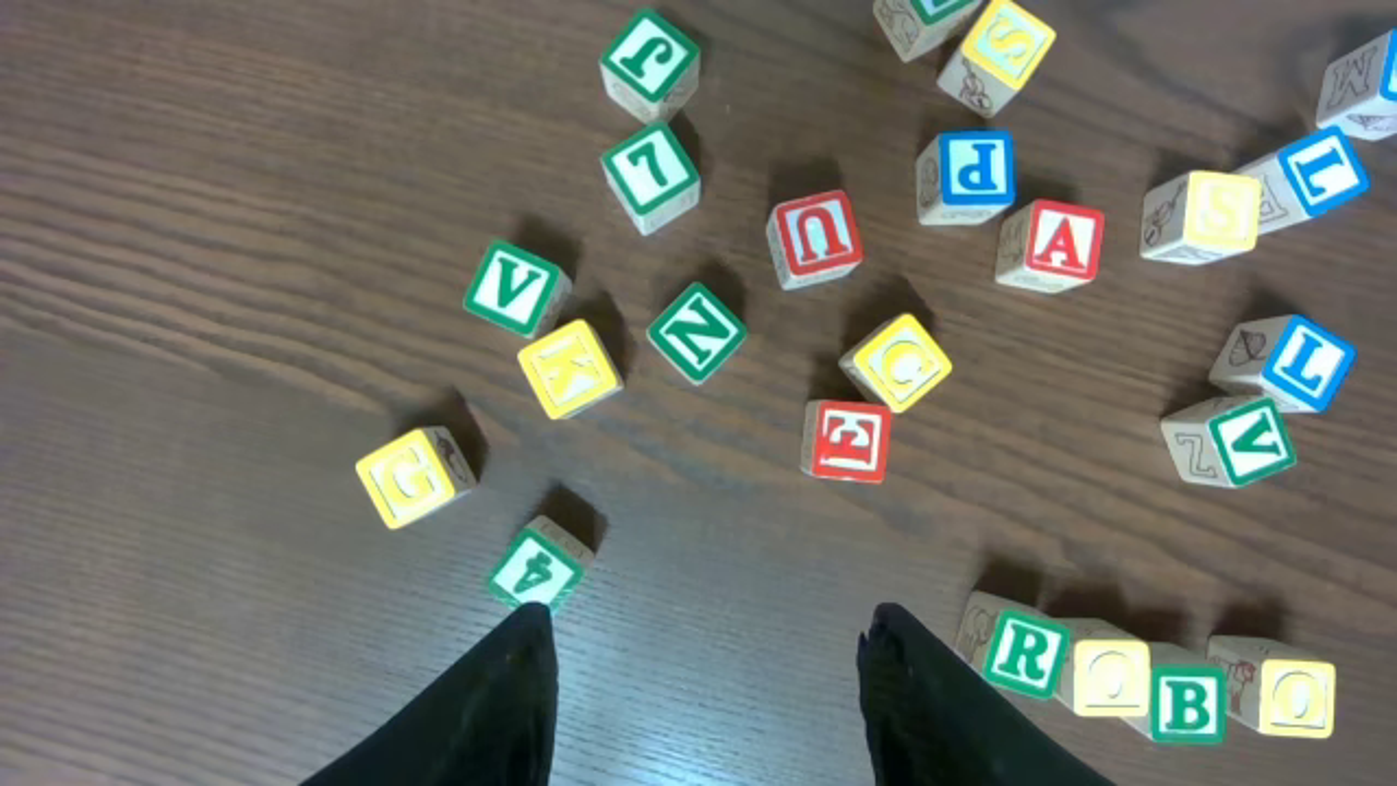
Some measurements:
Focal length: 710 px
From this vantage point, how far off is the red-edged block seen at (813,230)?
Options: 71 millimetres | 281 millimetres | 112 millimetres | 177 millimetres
281 millimetres
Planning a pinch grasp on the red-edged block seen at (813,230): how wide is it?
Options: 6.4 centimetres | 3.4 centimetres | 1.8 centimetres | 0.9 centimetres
3.4 centimetres
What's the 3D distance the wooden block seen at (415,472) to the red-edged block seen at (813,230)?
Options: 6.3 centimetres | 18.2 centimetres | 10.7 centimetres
18.2 centimetres
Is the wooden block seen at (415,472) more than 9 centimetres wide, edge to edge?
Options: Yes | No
No
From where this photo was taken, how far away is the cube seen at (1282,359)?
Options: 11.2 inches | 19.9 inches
11.2 inches
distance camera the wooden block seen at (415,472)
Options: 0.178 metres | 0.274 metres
0.274 metres
